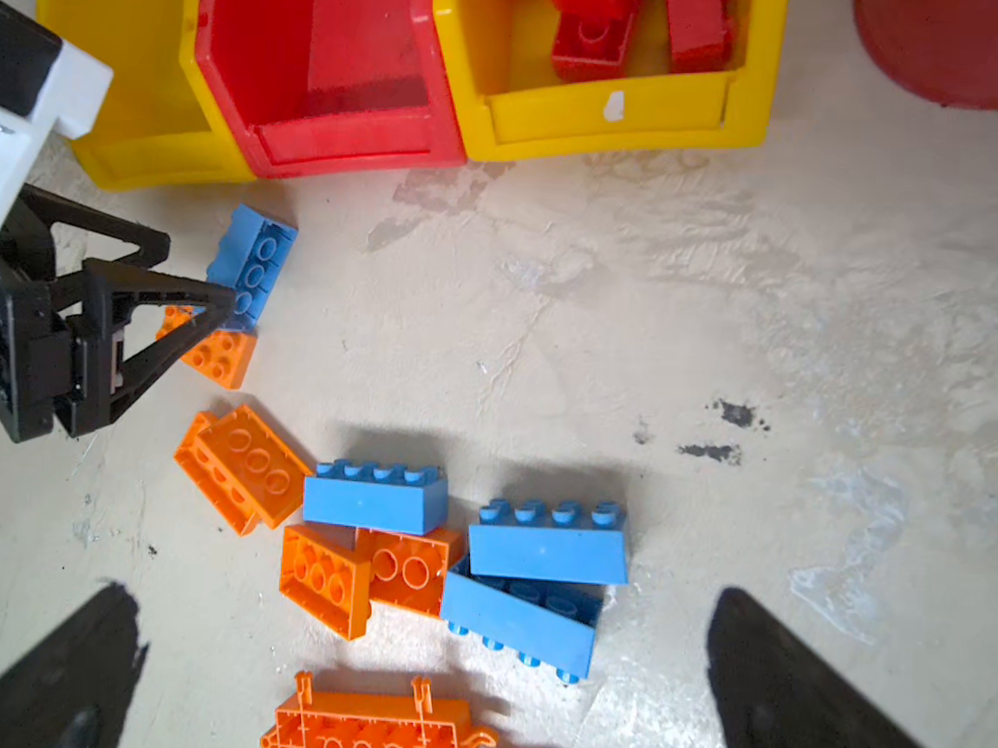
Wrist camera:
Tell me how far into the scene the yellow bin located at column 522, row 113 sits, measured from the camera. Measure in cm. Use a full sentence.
The distance between the lens and the yellow bin located at column 522, row 113 is 24.7 centimeters.
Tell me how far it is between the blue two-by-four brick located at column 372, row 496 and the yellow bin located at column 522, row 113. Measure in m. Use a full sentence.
The blue two-by-four brick located at column 372, row 496 and the yellow bin located at column 522, row 113 are 0.173 meters apart.
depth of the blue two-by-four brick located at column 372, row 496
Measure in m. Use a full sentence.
The distance from the camera to the blue two-by-four brick located at column 372, row 496 is 0.271 meters.
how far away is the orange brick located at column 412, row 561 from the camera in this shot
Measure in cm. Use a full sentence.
Along the camera's viewing axis, the orange brick located at column 412, row 561 is 27.2 centimeters out.
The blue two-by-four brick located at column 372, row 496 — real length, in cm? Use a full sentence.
The real-world length of the blue two-by-four brick located at column 372, row 496 comes to approximately 6.8 centimeters.
